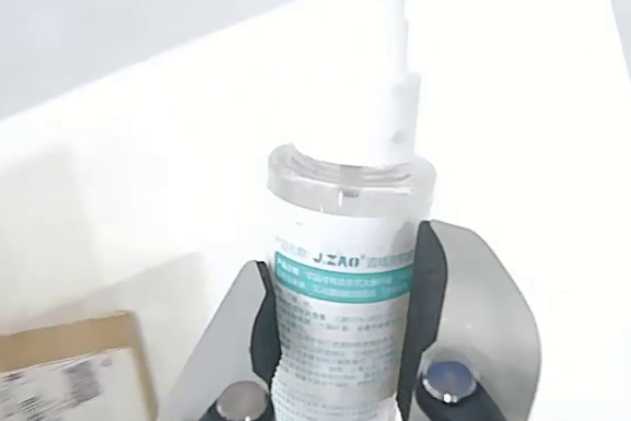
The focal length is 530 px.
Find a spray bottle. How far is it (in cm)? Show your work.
Position in the image: (350, 187)
Edge pixels: (271, 212), (429, 212)
Size in the image = 429 − 271 = 158 px
True size ≈ 3.3 cm
Depth = focal length × true size / size in the image = 530 × 3.3 / 158 = 11.1 cm
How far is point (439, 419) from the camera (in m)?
0.083
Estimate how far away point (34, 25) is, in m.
1.213
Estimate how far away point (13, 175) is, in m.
0.445
